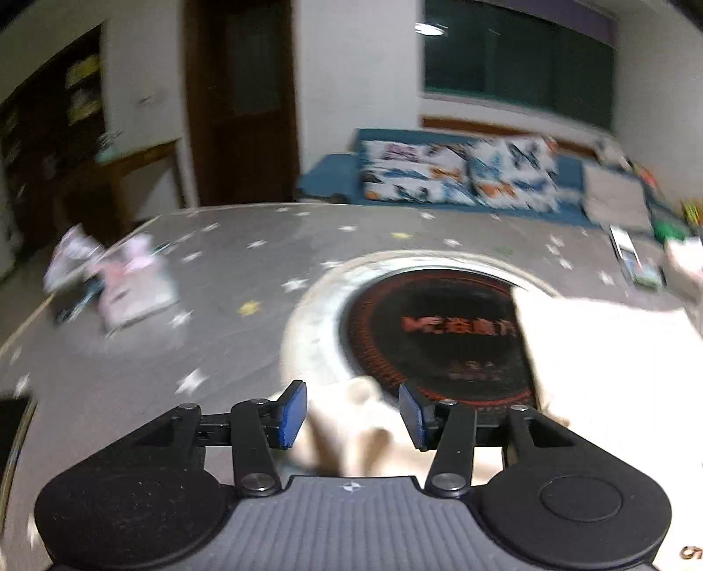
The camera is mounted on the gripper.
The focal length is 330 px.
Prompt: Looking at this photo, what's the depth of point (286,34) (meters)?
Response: 1.491 meters.

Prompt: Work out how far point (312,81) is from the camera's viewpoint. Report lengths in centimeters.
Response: 167.0 centimeters.

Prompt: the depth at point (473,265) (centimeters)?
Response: 39.6 centimeters.

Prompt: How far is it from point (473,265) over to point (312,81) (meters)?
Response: 1.912 meters.

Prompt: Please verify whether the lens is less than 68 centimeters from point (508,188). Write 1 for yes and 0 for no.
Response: 0

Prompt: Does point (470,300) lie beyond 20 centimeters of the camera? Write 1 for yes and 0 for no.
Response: 1

